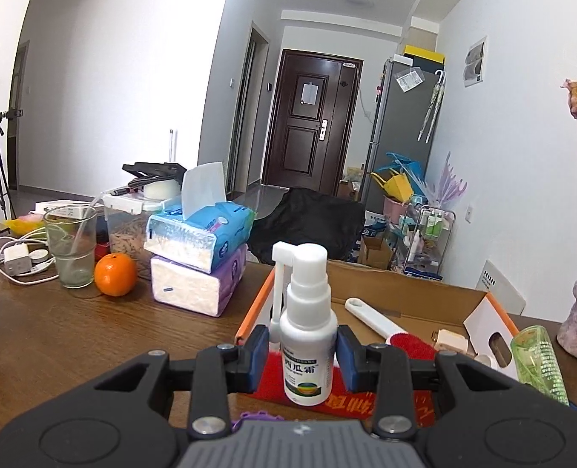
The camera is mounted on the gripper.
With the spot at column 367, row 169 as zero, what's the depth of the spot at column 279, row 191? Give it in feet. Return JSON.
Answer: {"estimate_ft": 5.4}
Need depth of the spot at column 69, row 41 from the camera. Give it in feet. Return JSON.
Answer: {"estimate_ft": 7.7}
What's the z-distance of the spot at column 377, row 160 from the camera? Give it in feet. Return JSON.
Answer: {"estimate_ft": 8.9}
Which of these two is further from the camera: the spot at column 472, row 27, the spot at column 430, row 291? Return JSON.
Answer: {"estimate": "spot at column 472, row 27"}
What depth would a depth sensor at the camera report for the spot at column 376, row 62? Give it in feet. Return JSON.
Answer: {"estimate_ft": 12.6}
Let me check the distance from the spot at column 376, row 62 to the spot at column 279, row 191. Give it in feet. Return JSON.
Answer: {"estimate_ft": 7.6}
